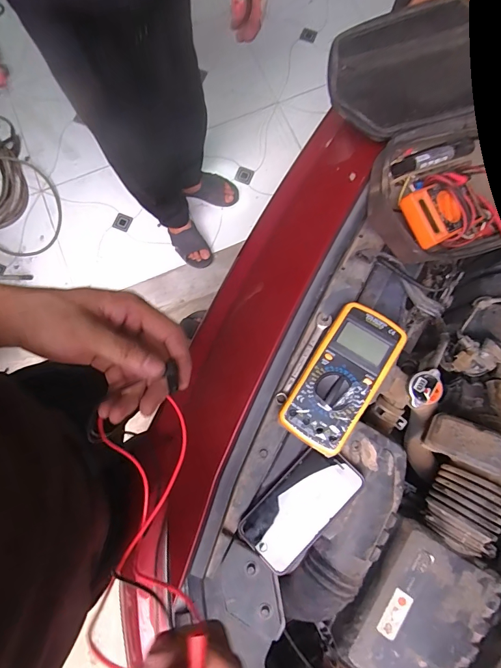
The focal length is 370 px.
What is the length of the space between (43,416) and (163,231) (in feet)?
3.552

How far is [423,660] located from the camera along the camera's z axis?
0.481m

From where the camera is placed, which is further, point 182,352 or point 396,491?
point 396,491

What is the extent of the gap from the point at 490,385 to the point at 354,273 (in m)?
0.296

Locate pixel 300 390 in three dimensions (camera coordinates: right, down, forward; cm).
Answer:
(6.4, 7.1, 47.0)

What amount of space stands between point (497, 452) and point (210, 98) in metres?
1.639

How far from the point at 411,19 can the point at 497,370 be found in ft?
1.775

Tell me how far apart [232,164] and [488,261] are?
1.089 meters

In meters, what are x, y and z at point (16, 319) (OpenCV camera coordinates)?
(-0.182, -0.011, 0.290)

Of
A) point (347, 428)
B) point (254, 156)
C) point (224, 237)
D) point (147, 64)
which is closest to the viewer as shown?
point (347, 428)

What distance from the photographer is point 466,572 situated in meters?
0.492

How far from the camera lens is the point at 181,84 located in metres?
0.850

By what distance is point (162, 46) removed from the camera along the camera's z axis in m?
0.744

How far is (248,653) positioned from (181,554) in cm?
15.2

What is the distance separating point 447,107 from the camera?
51.4 centimetres

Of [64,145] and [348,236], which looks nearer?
[348,236]

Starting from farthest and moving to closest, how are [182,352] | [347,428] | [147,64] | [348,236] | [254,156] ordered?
[254,156] → [147,64] → [348,236] → [347,428] → [182,352]

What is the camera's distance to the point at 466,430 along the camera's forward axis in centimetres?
53.2

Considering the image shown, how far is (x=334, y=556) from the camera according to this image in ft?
1.555

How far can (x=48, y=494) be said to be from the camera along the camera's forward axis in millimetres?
361

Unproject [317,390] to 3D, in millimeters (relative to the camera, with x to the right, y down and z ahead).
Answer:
(84, 72, 472)

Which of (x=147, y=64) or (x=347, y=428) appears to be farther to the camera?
(x=147, y=64)

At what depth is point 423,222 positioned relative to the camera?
0.470 metres
